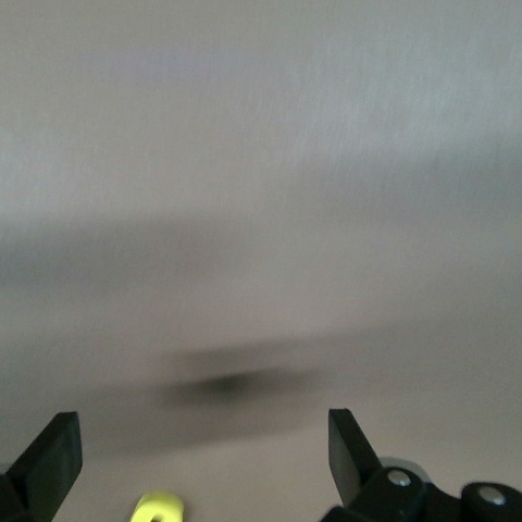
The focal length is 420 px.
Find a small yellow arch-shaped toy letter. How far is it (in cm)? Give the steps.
Location: (159, 506)
Edges: (136, 506), (183, 506)
Span in the image = 183 - 136 = 47 px
Actual span ≈ 2.3 cm
Depth = focal length * actual span / span in the image = 420 * 2.3 / 47 = 20.6 cm
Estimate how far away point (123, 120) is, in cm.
17.8
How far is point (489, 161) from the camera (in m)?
0.183
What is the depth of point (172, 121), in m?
0.178
